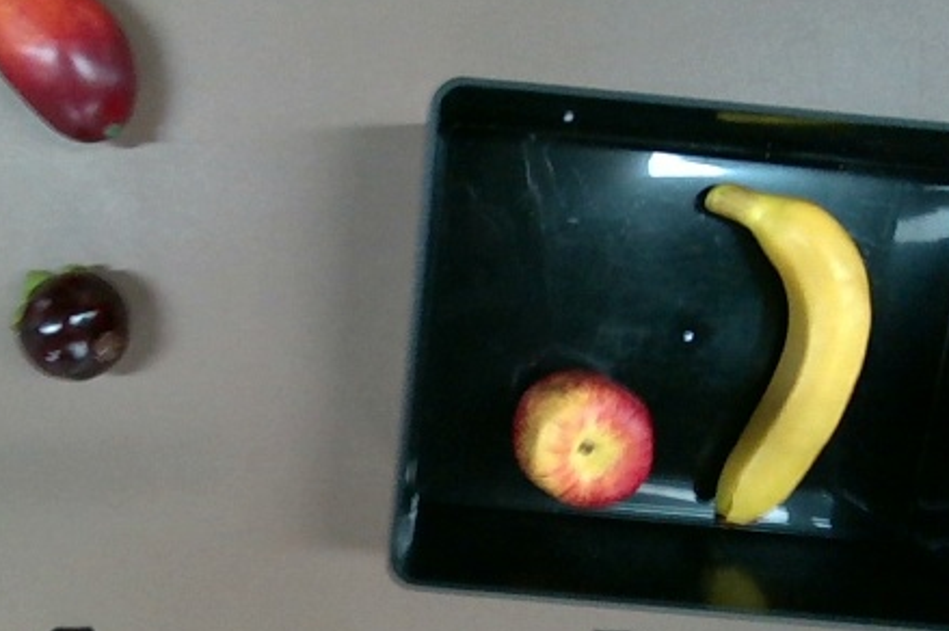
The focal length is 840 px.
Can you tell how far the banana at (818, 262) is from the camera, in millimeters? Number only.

436

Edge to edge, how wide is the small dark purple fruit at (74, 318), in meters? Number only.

0.056

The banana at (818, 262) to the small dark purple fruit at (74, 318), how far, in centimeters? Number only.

39.1

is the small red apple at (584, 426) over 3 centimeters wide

Yes.

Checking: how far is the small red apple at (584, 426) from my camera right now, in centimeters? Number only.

43.1

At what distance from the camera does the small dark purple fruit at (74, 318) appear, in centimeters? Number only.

44.2

